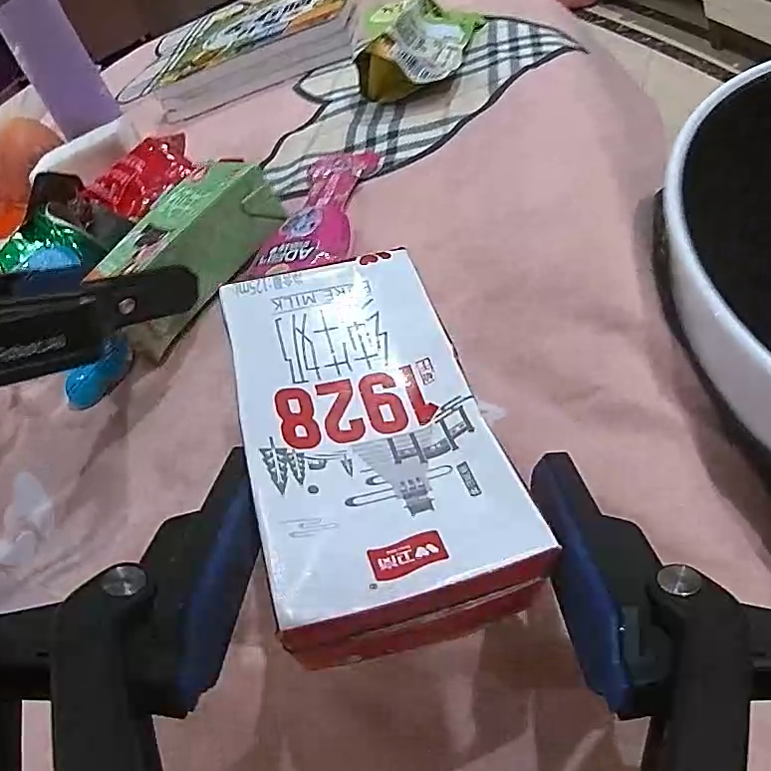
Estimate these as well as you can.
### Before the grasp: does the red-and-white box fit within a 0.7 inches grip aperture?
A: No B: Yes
A

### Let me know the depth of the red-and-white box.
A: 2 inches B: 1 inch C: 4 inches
C

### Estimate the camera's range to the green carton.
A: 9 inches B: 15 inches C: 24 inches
A

